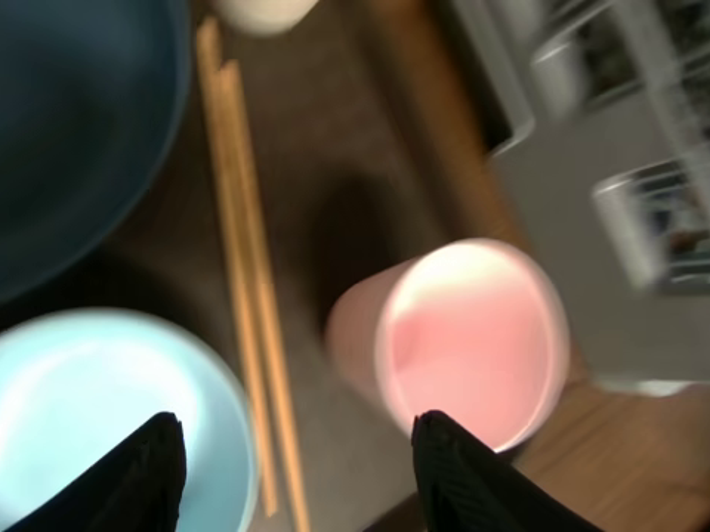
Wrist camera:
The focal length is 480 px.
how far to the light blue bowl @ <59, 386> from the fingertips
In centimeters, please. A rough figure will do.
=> About 15 cm
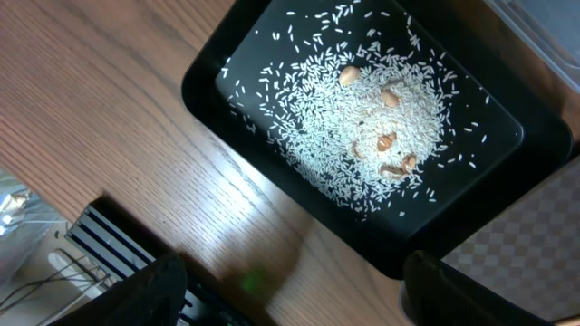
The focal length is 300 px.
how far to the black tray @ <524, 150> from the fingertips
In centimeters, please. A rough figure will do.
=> About 26 cm
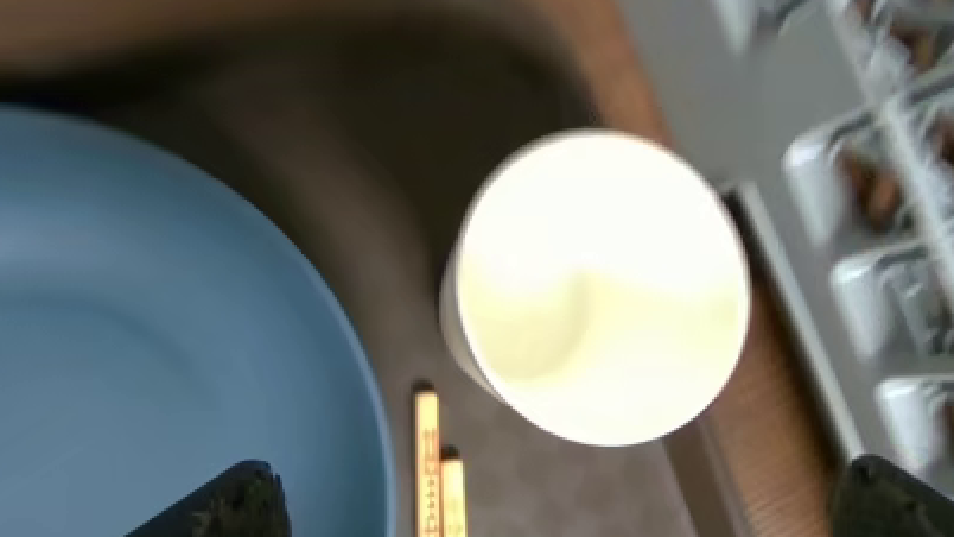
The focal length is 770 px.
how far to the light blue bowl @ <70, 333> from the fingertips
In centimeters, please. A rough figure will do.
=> About 19 cm
